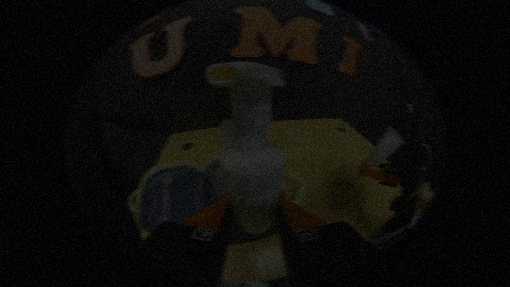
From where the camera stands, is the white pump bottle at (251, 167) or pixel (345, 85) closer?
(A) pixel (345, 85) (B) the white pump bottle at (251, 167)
(B) the white pump bottle at (251, 167)

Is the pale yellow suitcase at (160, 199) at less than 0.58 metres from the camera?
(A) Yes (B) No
(A) Yes

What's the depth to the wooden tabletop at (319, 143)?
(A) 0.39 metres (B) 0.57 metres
(B) 0.57 metres

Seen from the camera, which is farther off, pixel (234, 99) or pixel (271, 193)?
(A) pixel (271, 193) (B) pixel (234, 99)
(A) pixel (271, 193)

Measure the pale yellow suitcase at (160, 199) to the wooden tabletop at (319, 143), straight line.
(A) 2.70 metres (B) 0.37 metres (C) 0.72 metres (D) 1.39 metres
(C) 0.72 metres

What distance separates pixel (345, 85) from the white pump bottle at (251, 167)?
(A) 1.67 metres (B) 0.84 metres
(B) 0.84 metres

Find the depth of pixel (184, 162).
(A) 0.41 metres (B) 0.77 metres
(A) 0.41 metres

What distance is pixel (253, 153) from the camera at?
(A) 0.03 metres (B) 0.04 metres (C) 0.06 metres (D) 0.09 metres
(D) 0.09 metres

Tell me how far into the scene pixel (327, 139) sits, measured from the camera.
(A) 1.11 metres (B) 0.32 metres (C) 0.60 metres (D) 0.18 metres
(C) 0.60 metres

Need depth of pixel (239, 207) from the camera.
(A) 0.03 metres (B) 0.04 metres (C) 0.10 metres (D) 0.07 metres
(C) 0.10 metres

